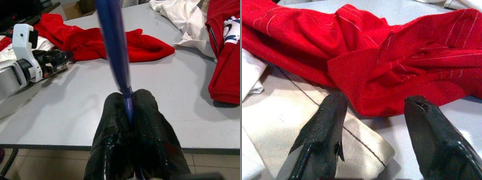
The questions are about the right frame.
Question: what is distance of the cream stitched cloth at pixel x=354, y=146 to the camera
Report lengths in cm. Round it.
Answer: roughly 11 cm

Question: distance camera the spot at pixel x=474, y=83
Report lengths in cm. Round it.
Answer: roughly 13 cm

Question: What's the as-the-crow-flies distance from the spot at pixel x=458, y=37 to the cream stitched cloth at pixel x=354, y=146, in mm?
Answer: roughly 126 mm

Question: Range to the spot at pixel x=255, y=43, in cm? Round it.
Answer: roughly 14 cm

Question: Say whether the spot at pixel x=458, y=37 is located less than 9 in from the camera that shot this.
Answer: yes

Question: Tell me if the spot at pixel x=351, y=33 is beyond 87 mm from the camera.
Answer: yes

